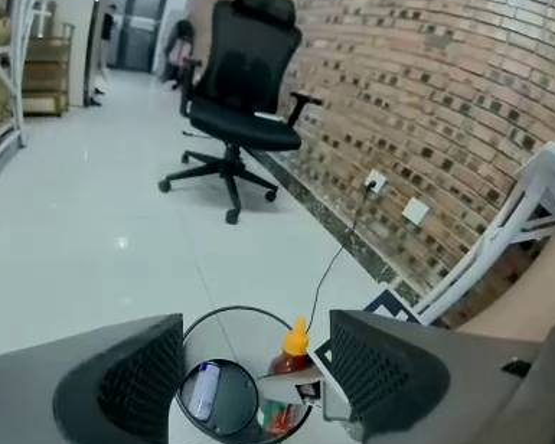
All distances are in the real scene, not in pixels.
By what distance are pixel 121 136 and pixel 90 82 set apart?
0.967m

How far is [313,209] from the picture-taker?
4.522 ft

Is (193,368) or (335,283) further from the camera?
(335,283)

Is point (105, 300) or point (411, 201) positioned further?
point (411, 201)

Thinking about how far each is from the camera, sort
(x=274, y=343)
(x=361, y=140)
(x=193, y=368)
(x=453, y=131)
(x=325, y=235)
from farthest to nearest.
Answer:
(x=325, y=235)
(x=361, y=140)
(x=453, y=131)
(x=274, y=343)
(x=193, y=368)

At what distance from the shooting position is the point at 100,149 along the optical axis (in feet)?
3.494

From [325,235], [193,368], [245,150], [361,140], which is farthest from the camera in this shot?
[245,150]

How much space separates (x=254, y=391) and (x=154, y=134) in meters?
1.781

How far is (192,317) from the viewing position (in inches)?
23.32

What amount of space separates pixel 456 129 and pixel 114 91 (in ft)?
11.837

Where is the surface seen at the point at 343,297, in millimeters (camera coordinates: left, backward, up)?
(-286, -907, -327)

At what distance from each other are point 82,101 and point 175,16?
14.812 feet

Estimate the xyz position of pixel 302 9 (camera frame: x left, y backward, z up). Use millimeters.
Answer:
(-216, -1213, 1588)

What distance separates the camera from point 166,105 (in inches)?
92.26

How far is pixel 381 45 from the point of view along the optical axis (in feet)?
2.871

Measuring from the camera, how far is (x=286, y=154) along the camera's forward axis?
1560 millimetres

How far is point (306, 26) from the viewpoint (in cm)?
122.2

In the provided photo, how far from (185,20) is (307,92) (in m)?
3.926

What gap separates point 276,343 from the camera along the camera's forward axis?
63.2 cm

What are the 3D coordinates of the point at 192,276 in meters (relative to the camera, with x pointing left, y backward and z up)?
(0.288, -0.706, -0.189)

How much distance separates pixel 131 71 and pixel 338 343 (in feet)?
21.831

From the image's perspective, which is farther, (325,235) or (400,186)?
(325,235)

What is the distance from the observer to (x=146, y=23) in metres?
3.516
